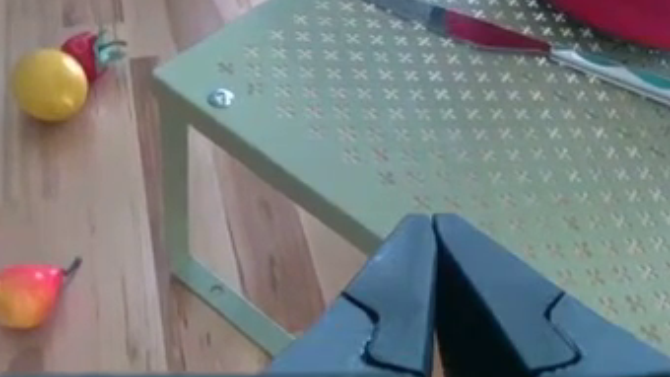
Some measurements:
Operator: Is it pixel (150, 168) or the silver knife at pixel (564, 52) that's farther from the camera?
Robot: pixel (150, 168)
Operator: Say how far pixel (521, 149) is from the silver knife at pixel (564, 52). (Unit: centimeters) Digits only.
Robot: 6.9
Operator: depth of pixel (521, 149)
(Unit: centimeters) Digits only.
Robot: 25.6
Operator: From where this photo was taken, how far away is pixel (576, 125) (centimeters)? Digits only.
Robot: 26.9
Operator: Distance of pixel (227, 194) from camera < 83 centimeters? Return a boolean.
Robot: true
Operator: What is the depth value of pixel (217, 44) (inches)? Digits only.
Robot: 10.5
